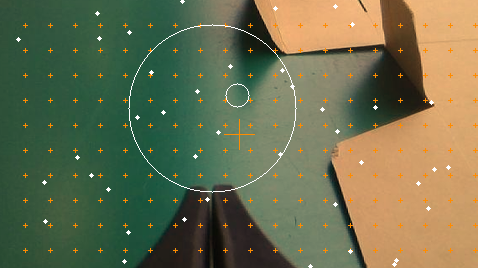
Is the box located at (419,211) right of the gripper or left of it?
right
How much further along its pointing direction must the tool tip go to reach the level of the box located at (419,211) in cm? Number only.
14.6
